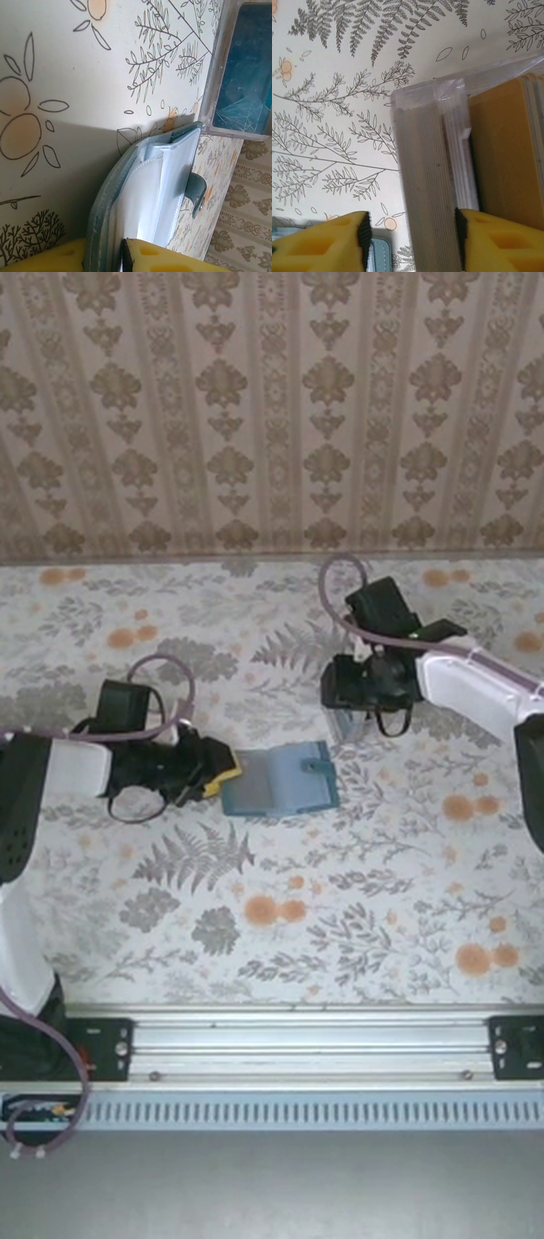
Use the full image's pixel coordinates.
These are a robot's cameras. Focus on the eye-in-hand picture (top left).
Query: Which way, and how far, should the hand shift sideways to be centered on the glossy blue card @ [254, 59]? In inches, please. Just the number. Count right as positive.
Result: +4.3
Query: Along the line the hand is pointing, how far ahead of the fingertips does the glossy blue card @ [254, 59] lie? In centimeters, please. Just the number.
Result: 12.9
